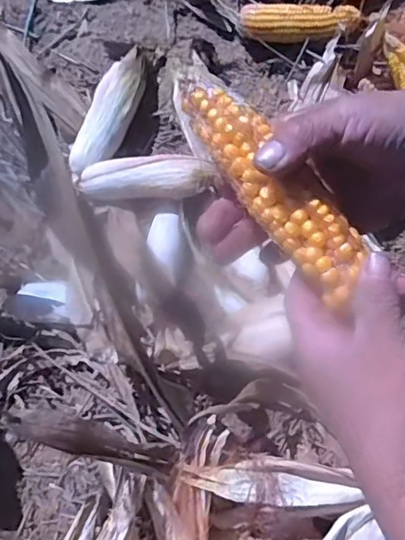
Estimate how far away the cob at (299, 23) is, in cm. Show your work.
Edges: (238, 23), (358, 23)
Physical span: about 18.8 cm
Span in the image = 358 - 238 = 120 px
Focal length: about 510 px
Distance from the camera = focal length * physical span / span in the image = 510 * 18.8 / 120 = 79.9 cm
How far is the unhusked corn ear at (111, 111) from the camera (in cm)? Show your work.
Edges: (134, 46), (79, 175)
Physical span: about 21.6 cm
Span in the image = sqrt((134 - 79)^2 + (175 - 46)^2) = 140 px
Distance from the camera = focal length * physical span / span in the image = 510 * 21.6 / 140 = 78.7 cm
